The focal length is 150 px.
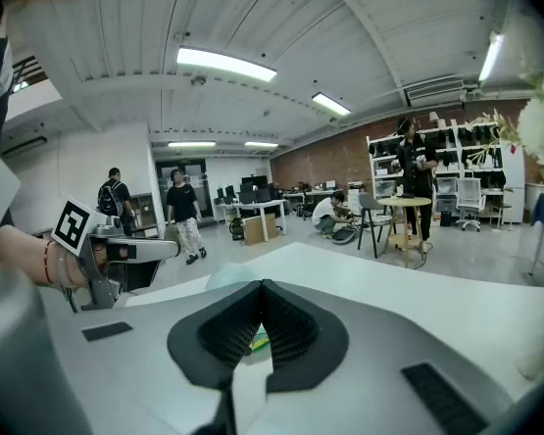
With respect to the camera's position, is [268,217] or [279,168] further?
[279,168]

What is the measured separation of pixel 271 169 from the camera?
254.71 inches

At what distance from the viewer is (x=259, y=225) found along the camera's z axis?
114.04 inches

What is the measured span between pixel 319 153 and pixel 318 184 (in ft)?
3.595

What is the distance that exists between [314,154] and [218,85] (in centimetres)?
390.3

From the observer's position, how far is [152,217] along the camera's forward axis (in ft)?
7.648

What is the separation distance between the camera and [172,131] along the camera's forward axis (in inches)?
116.53

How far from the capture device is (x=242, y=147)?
16.054 ft

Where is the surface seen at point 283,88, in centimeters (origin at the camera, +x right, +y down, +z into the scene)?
(26.1, -242.3, 223.6)

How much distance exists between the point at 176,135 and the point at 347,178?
4983 mm

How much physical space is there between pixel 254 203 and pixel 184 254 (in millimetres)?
1777

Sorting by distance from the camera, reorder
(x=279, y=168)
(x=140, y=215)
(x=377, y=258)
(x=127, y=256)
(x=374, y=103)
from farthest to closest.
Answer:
(x=279, y=168) > (x=374, y=103) > (x=140, y=215) > (x=377, y=258) > (x=127, y=256)

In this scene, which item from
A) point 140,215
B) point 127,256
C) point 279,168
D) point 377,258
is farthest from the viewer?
point 279,168

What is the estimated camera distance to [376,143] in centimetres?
287.8

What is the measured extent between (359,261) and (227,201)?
4.054 m

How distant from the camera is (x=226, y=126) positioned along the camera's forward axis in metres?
3.462

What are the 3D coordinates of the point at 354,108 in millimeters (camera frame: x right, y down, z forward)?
(2188, -2784, 3034)

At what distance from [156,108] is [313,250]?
11.226 ft

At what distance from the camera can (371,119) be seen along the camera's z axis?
3.160 metres

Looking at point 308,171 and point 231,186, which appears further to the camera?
point 308,171

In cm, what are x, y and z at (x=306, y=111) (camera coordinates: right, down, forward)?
(86.5, -254.7, 305.4)

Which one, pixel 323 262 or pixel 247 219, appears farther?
pixel 247 219

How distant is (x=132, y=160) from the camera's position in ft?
6.865
